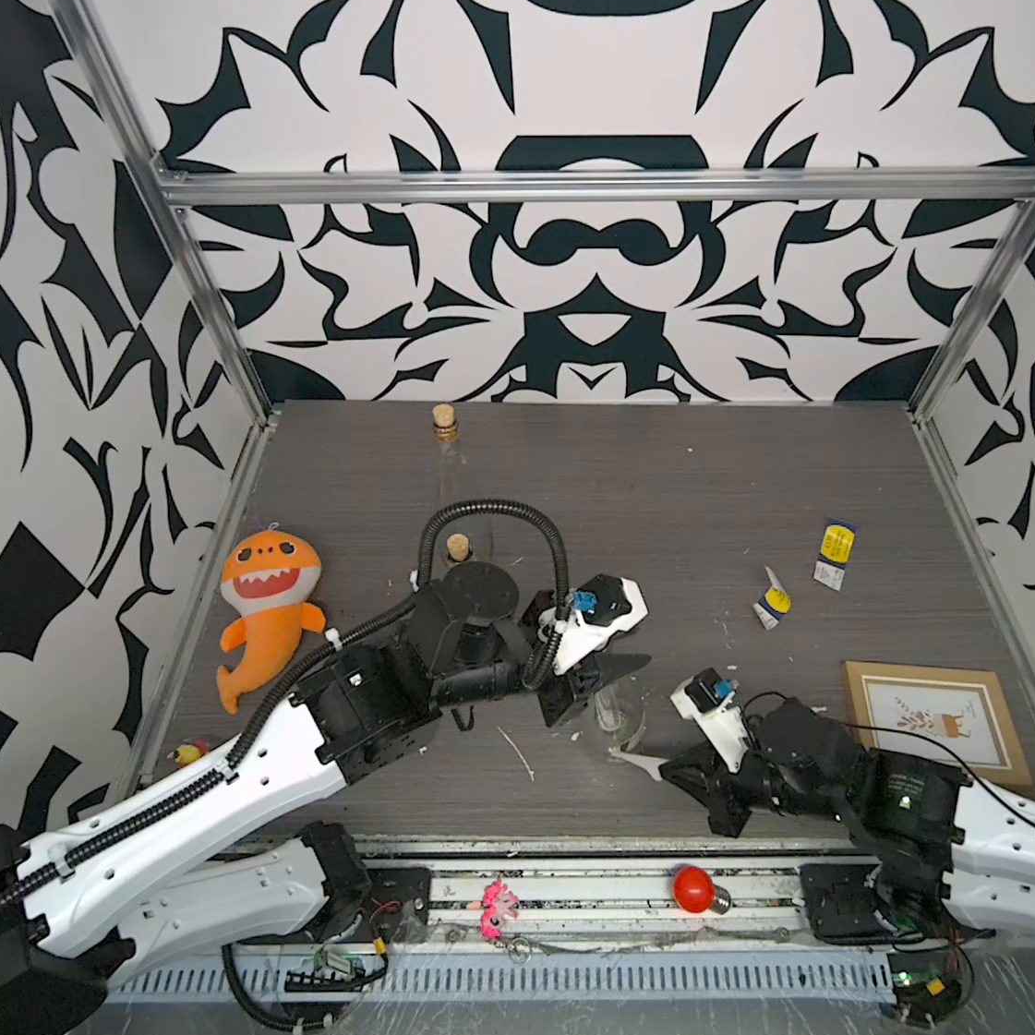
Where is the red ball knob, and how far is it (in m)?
(693, 887), 0.739 m
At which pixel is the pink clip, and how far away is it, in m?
(497, 906), 0.751 m
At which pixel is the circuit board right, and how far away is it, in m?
(926, 986), 0.717 m
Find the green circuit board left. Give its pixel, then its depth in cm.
(334, 969), 69.4 cm
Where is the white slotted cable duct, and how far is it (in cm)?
(771, 974), 72.2 cm
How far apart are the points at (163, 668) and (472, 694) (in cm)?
66.0
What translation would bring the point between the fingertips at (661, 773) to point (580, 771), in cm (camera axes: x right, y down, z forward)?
-8.6, 3.6, 9.1
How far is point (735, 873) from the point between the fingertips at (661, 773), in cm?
15.5
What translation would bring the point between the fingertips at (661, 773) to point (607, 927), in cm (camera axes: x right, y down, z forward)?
-6.0, 15.7, -1.6
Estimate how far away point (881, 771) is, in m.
0.62
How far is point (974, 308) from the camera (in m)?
1.09
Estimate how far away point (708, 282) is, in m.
1.09
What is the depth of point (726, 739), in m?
0.69
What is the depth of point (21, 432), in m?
0.73
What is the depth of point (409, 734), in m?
0.49
